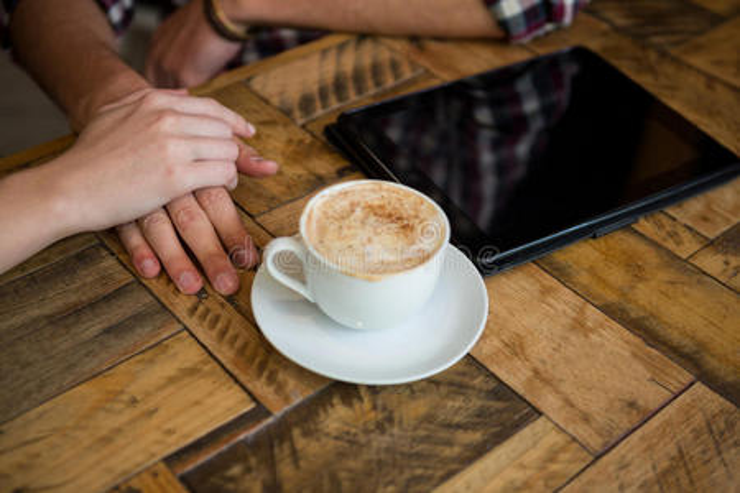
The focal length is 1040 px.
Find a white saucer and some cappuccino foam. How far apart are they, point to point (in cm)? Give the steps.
White saucer: pixel (377, 345), depth ≈ 65.6 cm
Cappuccino foam: pixel (374, 229), depth ≈ 65.8 cm
Difference in the image plane ≈ 7.4 cm
Depth difference = 65.8 - 65.6 = 0.2 cm
Total distance = sqrt(difference in the image plane^2 + depth difference^2) = sqrt(7.4^2 + 0.2^2) = 7.4 cm
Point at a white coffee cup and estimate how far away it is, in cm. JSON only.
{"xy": [359, 286], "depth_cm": 62.4}
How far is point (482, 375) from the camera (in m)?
0.664
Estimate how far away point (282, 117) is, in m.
0.869
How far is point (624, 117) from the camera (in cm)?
85.4
